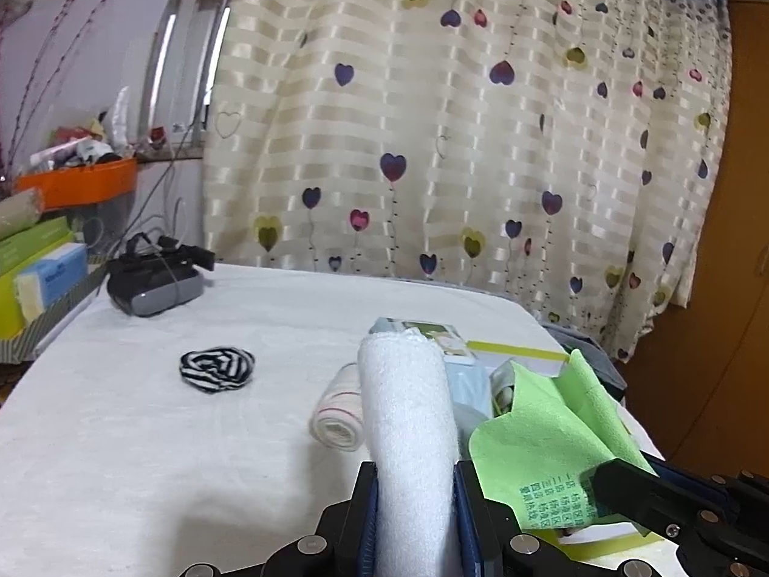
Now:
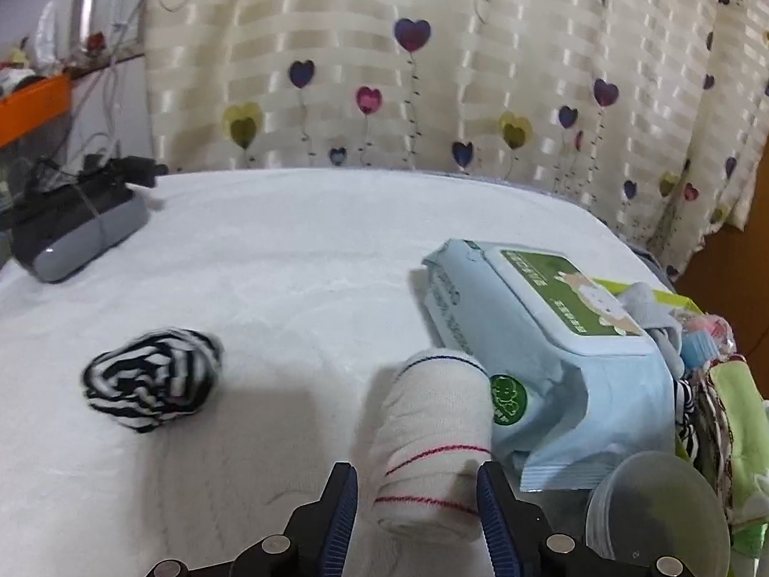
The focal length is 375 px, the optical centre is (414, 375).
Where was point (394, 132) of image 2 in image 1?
[378, 245]
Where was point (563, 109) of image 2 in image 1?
[509, 222]
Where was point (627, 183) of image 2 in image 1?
[572, 279]
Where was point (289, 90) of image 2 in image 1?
[302, 210]
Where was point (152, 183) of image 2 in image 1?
[211, 268]
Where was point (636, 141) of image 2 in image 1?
[580, 242]
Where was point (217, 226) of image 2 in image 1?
[251, 303]
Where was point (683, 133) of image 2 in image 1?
[623, 229]
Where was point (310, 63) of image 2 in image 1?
[317, 189]
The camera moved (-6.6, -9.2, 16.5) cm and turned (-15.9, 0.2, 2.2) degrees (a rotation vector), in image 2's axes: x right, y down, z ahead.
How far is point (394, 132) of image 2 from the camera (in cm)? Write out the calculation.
Same point in image 1: (378, 245)
Lens distortion: too large to triangulate
Depth ≈ 54.0 cm
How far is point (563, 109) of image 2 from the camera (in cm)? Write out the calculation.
Same point in image 1: (509, 222)
Lens distortion: too large to triangulate
Depth ≈ 50.7 cm
